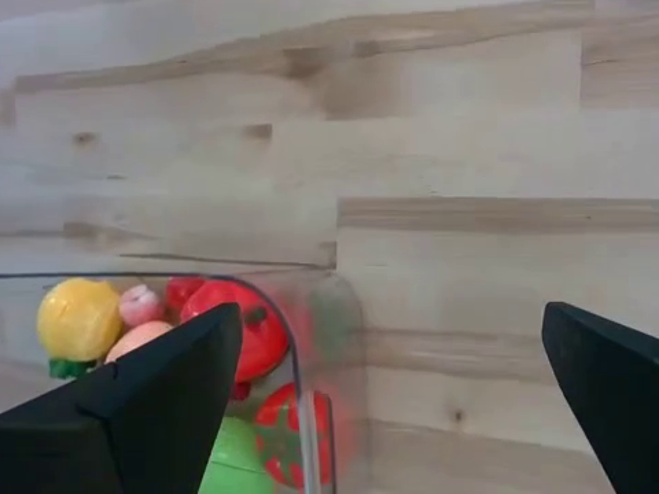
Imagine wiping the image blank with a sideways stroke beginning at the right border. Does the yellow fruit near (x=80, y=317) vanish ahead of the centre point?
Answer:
no
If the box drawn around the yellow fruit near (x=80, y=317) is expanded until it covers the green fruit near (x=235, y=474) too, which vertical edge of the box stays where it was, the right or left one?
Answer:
left
